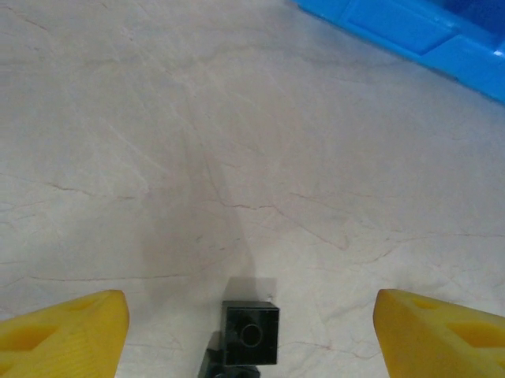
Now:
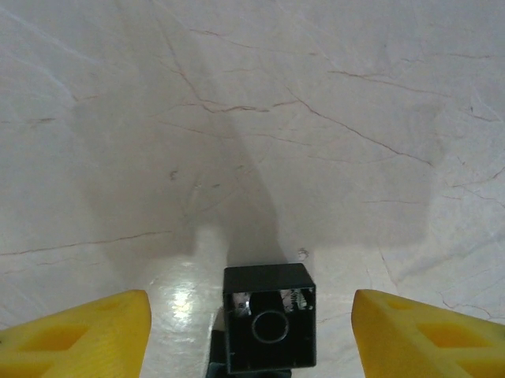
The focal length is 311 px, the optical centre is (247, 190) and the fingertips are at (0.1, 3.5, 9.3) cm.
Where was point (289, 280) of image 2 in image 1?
[264, 306]
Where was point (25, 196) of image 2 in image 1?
[103, 242]
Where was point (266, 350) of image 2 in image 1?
[248, 351]
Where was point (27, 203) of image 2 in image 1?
[102, 247]
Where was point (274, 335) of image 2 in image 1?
[253, 342]
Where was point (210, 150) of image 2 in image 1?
[221, 227]
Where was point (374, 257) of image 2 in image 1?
[311, 304]
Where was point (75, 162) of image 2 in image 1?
[140, 225]
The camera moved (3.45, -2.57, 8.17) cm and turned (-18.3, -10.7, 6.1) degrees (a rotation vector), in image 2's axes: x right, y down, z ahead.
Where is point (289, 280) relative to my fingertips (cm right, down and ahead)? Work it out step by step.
In image 1: (264, 306)
Lens distortion: small
Without the rotation = (264, 306) rotated by (18.3, 10.7, -6.1) degrees = (328, 198)
Parallax in y = 198 - 280 = -82 px
Pixels from centre = 198 - 190 = 8 px
Depth = (focal length · move down - pixels from centre · move ahead) / parallax = (311 · (-2.57) - 8 · 8.17) / (-82) = (-799.27 - 65.36) / (-82) = -864.63 / (-82) = 10.5 cm
Right of the camera = (x - centre x) · depth / focal length = (289 - 247) · 10.5 / 311 = 1.4 cm
Down from the camera = (y - centre y) · depth / focal length = (280 - 190) · 10.5 / 311 = 3.0 cm
From the fingertips = (right, down, depth) - fingertips = (1.4, 3.0, 10.5) - (0.1, 3.5, 9.3) = (1.3, -0.5, 1.2) cm
Between the fingers? maybe
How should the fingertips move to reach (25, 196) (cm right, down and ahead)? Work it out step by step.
In image 1: (103, 242)
Lens distortion: small
Without the rotation = (103, 242) rotated by (18.3, 10.7, -6.1) degrees = (170, 153)
Parallax in x = 170 - 25 = 145 px
Pixels from centre = 170 - 247 = -77 px
Depth = (focal length · move right - pixels from centre · move ahead) / parallax = (311 · 3.45 - (-77) · 8.17) / 145 = (1072.95 - (-629.09)) / 145 = 1702.04 / 145 = 11.7 cm
Right of the camera ≈ -8.5 cm
Down from the camera ≈ 0.2 cm
From the fingertips = (right, down, depth) - fingertips = (-8.5, 0.2, 11.7) - (0.1, 3.5, 9.3) = (-8.6, -3.3, 2.4) cm
Between the fingers? no
